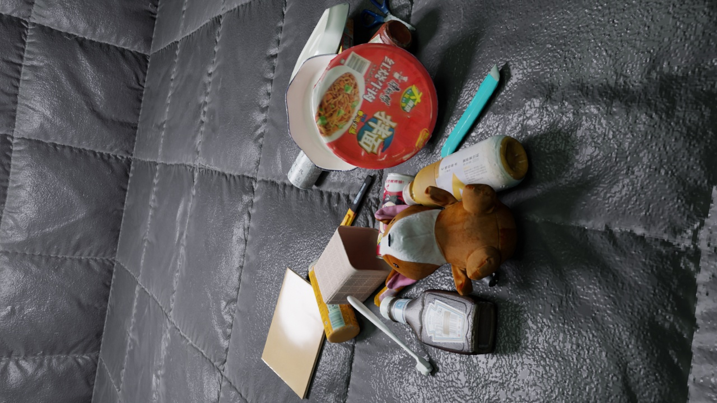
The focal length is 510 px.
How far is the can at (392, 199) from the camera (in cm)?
79.7
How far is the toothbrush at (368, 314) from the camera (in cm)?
78.0
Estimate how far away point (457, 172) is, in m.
0.661
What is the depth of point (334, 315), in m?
0.878
